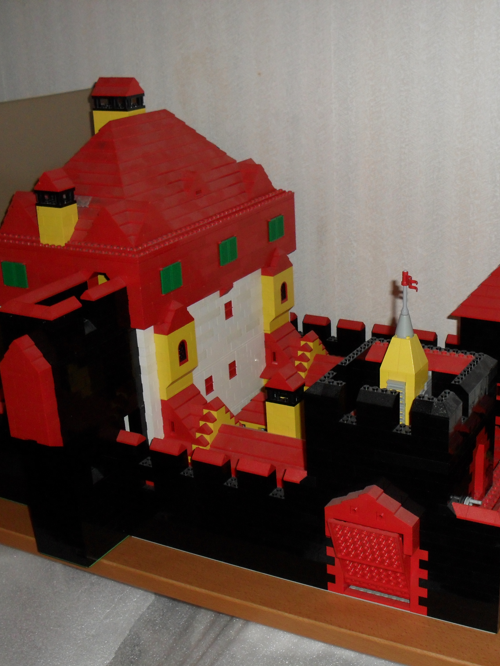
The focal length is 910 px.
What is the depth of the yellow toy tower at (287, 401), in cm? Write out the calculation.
Edge pixels: (288, 364), (288, 436)
Real size ≈ 7.0 cm
Apparent size = 436 - 364 = 72 px
Depth = focal length · real size / apparent size = 910 · 7.0 / 72 = 88.5 cm
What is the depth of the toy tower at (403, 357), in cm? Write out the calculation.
Edge pixels: (404, 271), (404, 425)
Real size ≈ 13.3 cm
Apparent size = 425 - 271 = 154 px
Depth = focal length · real size / apparent size = 910 · 13.3 / 154 = 78.6 cm
